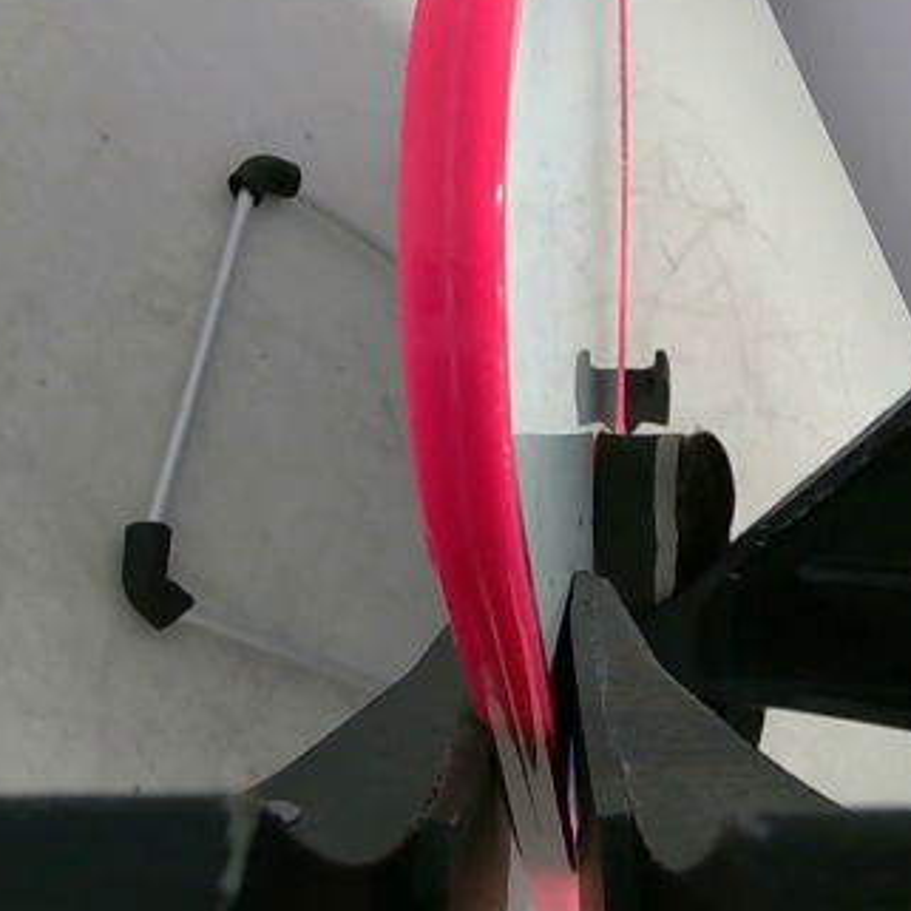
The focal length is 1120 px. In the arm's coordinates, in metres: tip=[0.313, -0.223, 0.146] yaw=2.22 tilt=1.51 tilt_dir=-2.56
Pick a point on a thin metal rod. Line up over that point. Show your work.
Thin metal rod: pixel (245, 202)
Where the gripper would land: (88, 827)
Gap right in the picture ≈ 0.003 m
Gap up in the picture ≈ 0.189 m
Picture right, in the arm's axes = (cos(yaw), sin(yaw)) = (cos(2.22), sin(2.22)) = (-0.605, 0.797)
Picture up, in the arm's axes = (-sin(yaw), cos(yaw)) = (-0.797, -0.605)
Move = gap right * picture right + gap up * picture up = 0.003 * (-0.605, 0.797) + 0.189 * (-0.797, -0.605) = (-0.152, -0.112) m
New position = tip + move = (0.313, -0.223) + (-0.152, -0.112) = (0.161, -0.335) m
Distance to move = sqrt((-0.152)^2 + (-0.112)^2) = 0.189 m
Already lined up (within 0.02 m)? 0.189 >= 0.02, so no
